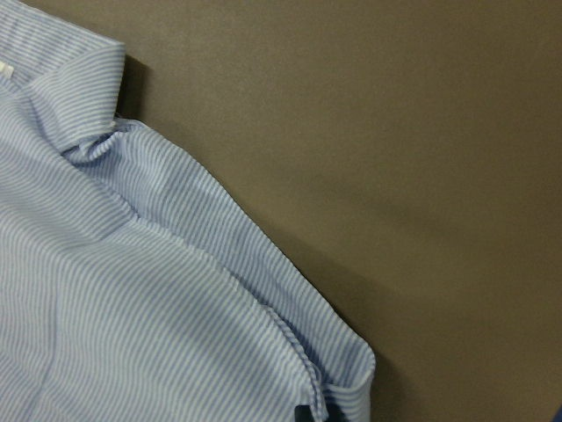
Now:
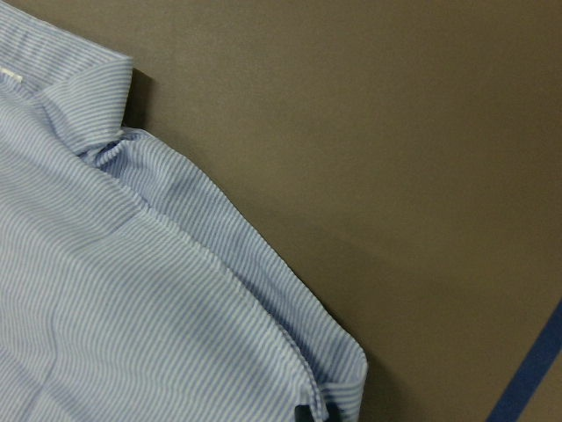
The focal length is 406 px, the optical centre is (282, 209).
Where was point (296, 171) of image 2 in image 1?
[325, 162]
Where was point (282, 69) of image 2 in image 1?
[307, 50]
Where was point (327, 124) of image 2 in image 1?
[358, 109]
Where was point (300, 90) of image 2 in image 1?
[328, 72]
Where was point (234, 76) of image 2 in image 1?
[255, 58]
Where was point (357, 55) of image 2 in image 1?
[391, 32]
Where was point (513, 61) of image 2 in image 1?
out of view
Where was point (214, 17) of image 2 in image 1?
out of view
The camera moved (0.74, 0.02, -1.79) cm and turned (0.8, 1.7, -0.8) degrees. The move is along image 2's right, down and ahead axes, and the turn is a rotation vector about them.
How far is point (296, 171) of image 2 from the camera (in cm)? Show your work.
Same point in image 1: (325, 162)
Lens distortion: small
Corrected for the turn = (325, 162) rotated by (-0.8, -1.7, 0.8) degrees = (313, 168)
Disparity in x = 313 - 296 = 17 px
Pixels from centre = 313 - 282 = 31 px
Depth = (focal length * move right - pixels from centre * move ahead) / disparity = (406 * 0.74 - 31 * (-1.79)) / 17 = (300.44 - (-55.49)) / 17 = 355.93 / 17 = 20.9 cm
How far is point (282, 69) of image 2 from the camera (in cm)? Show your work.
Same point in image 1: (307, 50)
Lens distortion: small
Corrected for the turn = (307, 50) rotated by (-0.8, -1.7, 0.8) degrees = (297, 57)
Disparity in x = 297 - 282 = 15 px
Pixels from centre = 297 - 282 = 15 px
Depth = (focal length * move right - pixels from centre * move ahead) / disparity = (406 * 0.74 - 15 * (-1.79)) / 15 = (300.44 - (-26.85)) / 15 = 327.29 / 15 = 21.8 cm
